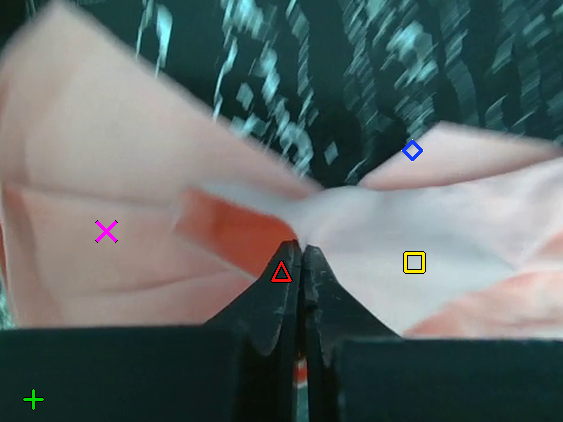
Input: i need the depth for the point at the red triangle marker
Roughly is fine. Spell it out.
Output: eleven centimetres
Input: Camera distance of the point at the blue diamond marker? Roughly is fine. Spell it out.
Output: thirty-three centimetres
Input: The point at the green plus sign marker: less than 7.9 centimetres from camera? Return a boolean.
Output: true
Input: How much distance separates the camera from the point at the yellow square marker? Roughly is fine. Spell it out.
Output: thirty centimetres
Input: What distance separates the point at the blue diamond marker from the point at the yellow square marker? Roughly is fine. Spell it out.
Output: eight centimetres
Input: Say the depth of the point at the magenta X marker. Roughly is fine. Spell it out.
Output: twenty-seven centimetres
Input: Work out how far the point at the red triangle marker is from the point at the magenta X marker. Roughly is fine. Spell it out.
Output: nineteen centimetres
